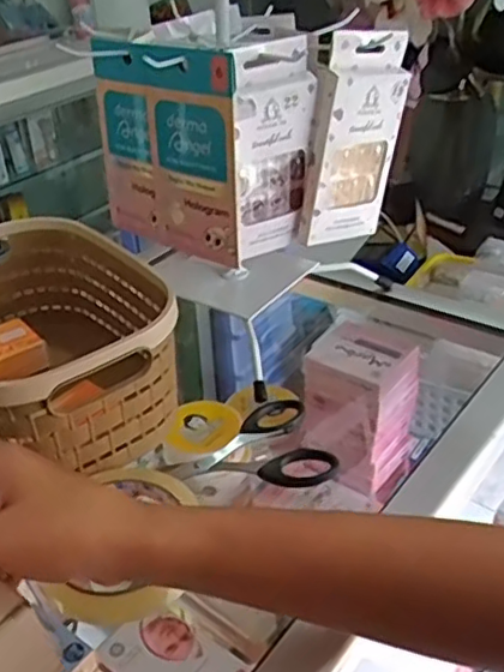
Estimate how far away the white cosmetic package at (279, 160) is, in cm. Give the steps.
Opposite edges: (274, 38), (276, 249)
Physical span ≈ 14.2 cm
Apparent span = sqrt((276 - 274)^2 + (249 - 38)^2) = 211 px
Focal length ≈ 710 px
Distance from the camera = focal length * physical span / apparent span = 710 * 14.2 / 211 = 47.8 cm
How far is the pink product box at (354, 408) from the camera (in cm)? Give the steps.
Opposite edges: (363, 319), (355, 489)
Physical span ≈ 15.9 cm
Apparent span = sqrt((363 - 355)^2 + (489 - 319)^2) = 170 px
Distance from the camera = focal length * physical span / apparent span = 710 * 15.9 / 170 = 66.4 cm
